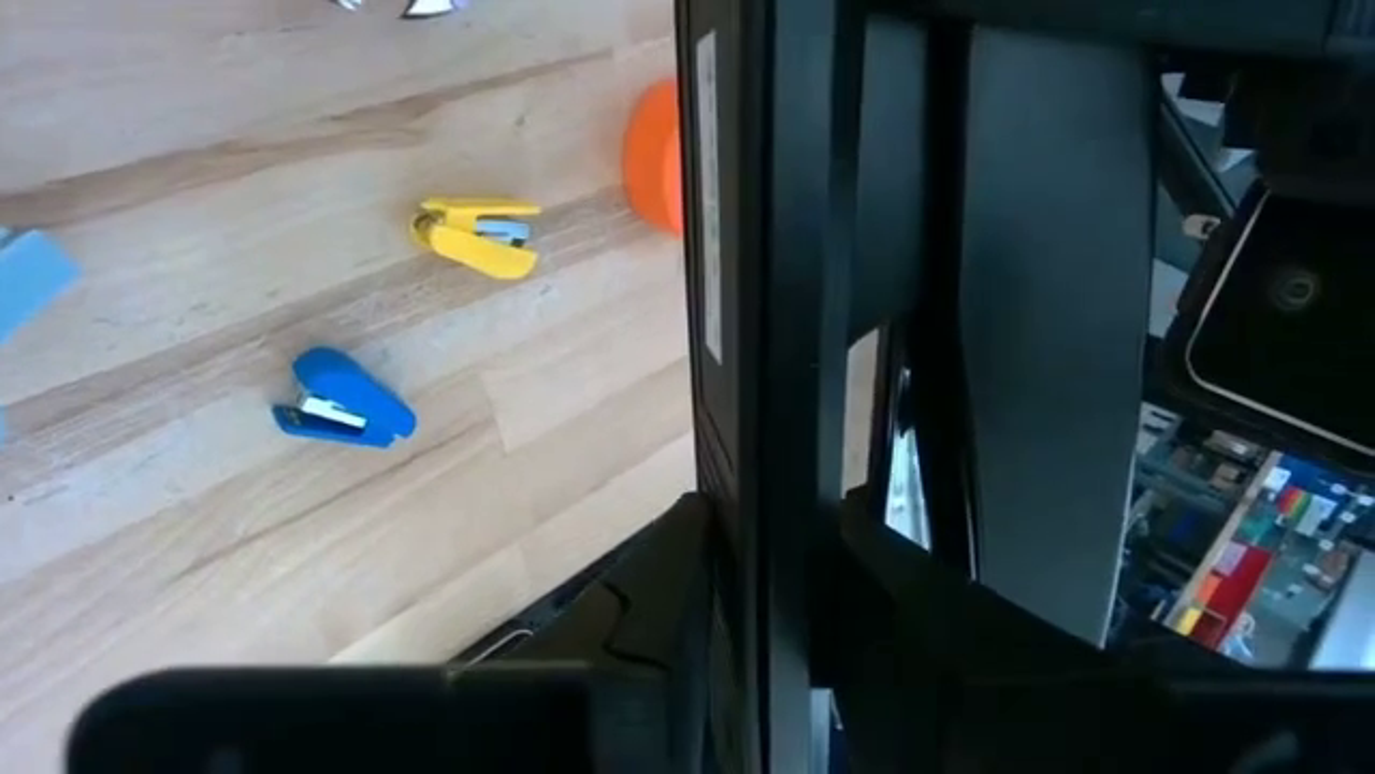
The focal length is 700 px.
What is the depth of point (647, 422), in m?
0.34
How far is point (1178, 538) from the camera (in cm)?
352.6
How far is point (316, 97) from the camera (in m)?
0.19
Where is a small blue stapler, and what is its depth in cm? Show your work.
Location: (346, 403)
Endpoints: (340, 440), (351, 357)
Size in pixels = √((351 − 340)² + (440 − 357)²) = 84 px
Physical size ≈ 2.6 cm
Distance from the camera = focal length × physical size ÷ size in pixels = 700 × 2.6 ÷ 84 = 21.7 cm
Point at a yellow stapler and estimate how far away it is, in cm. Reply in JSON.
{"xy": [480, 237], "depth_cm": 22.2}
